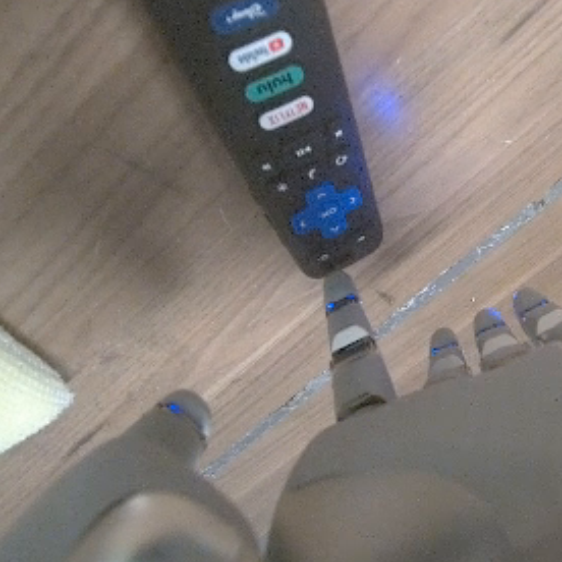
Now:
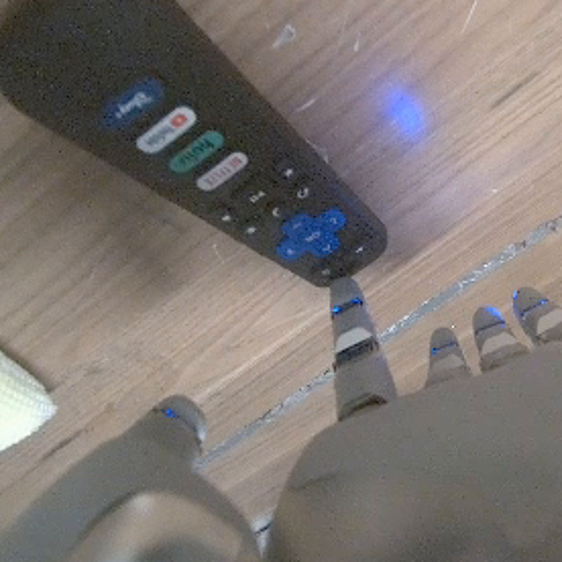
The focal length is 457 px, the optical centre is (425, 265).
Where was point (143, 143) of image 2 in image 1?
moved
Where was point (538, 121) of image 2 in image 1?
[551, 57]
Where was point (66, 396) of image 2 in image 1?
[84, 385]
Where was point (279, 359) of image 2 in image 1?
[298, 339]
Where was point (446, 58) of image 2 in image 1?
out of view
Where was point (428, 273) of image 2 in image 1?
[445, 239]
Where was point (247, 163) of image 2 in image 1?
moved
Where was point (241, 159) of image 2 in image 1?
moved
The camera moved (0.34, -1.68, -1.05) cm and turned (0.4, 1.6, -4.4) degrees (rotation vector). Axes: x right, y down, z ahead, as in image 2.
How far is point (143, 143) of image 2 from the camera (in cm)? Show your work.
Same point in image 1: it moved, so can't triangulate
Estimated depth ≈ 11.9 cm
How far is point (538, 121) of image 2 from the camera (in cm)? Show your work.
Same point in image 1: (551, 57)
Lens distortion: small, but non-square pixels can throw off triangulation
Estimated depth ≈ 21.4 cm
